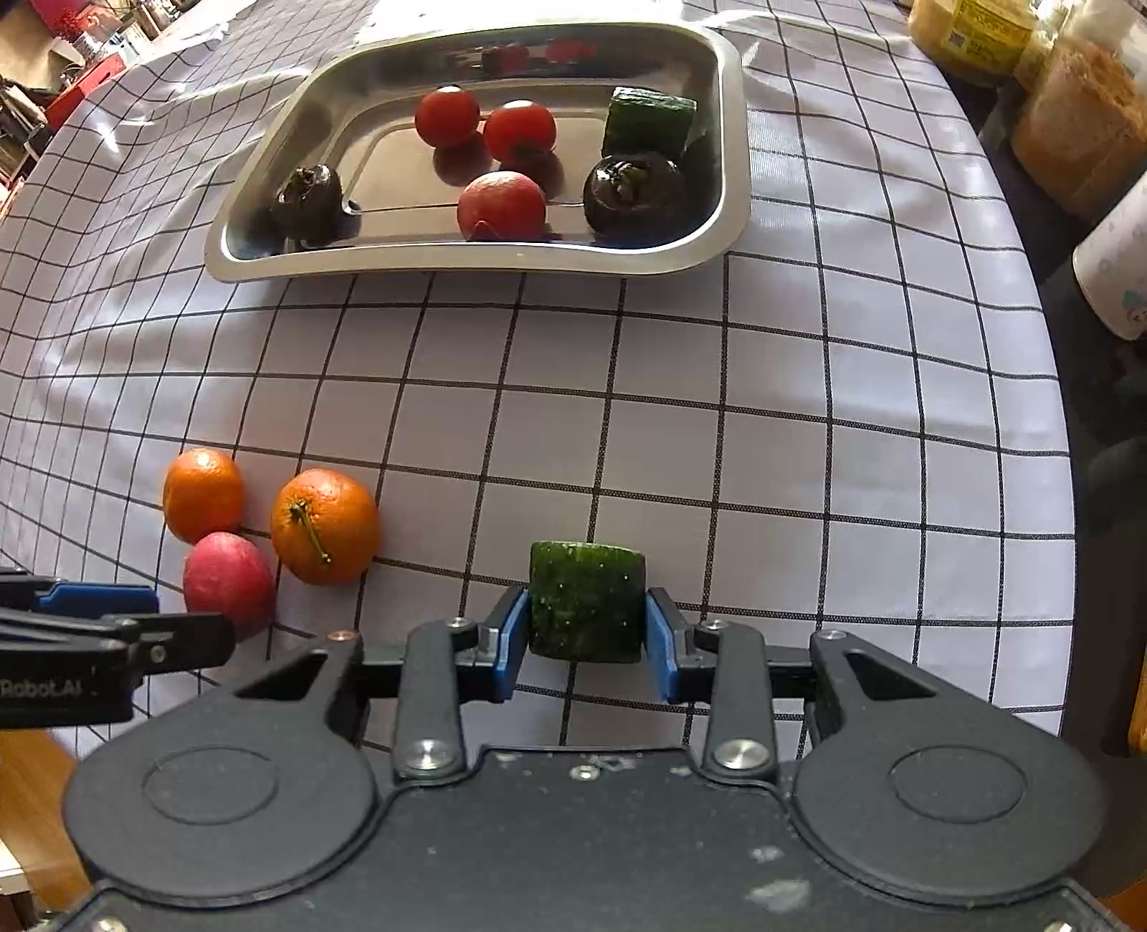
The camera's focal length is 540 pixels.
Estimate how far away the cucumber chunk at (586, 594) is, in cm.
14.1
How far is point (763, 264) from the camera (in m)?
0.202
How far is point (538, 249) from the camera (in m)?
0.174
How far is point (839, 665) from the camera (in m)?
0.075
